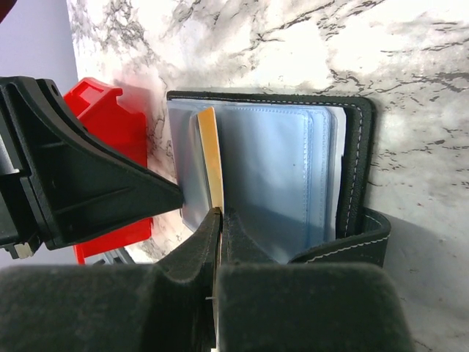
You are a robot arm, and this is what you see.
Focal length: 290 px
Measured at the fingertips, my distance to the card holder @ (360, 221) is seven centimetres.
